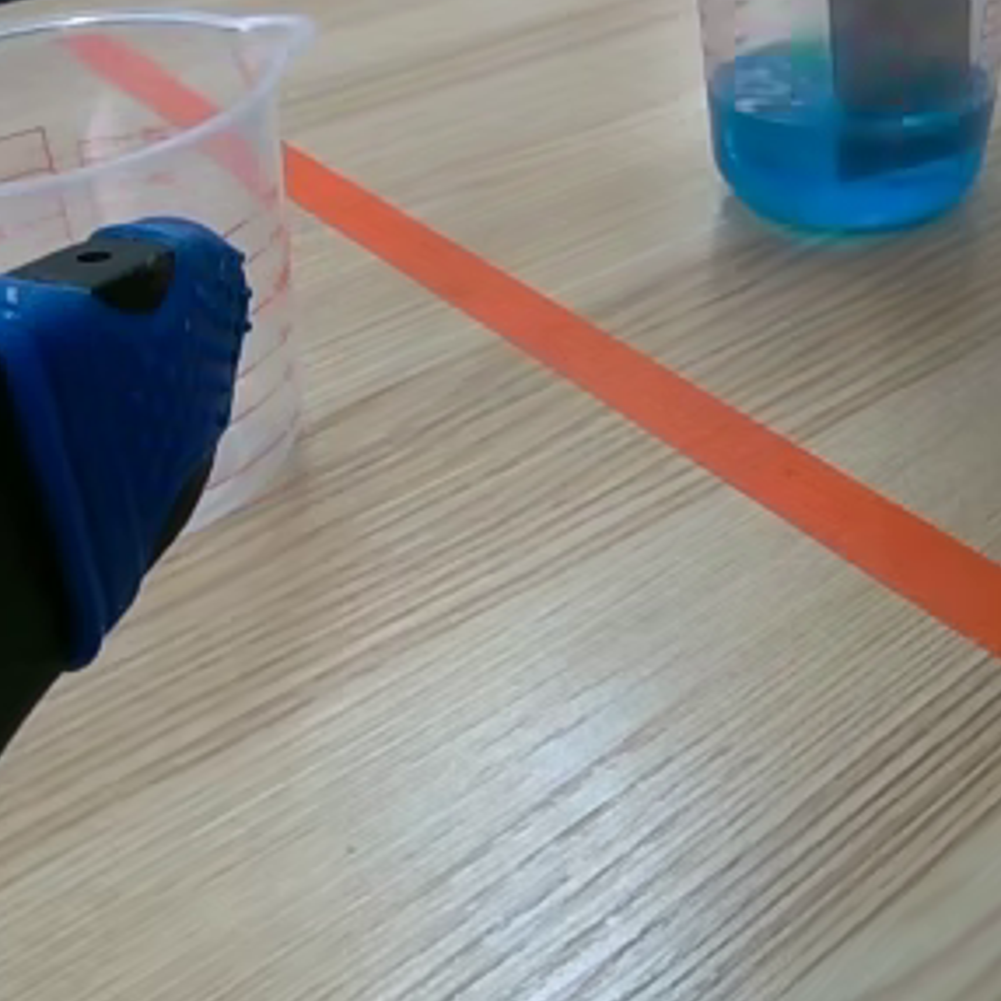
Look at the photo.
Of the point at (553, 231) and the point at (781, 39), the point at (781, 39) is higher.
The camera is 6.7in above the table.
